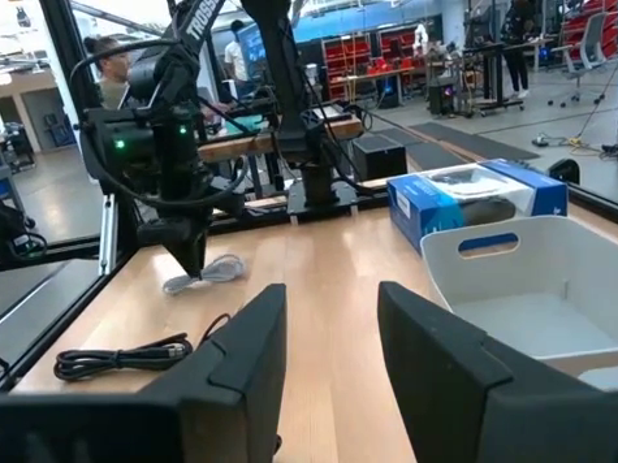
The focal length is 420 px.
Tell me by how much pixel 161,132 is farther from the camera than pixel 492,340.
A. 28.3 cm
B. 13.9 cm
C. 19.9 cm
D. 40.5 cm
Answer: D
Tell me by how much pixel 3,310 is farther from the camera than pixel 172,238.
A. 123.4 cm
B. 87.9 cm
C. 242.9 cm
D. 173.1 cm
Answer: C
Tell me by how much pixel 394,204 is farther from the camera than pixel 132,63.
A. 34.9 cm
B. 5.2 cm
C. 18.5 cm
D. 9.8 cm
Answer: C
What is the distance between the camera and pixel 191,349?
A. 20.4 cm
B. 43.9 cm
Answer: B
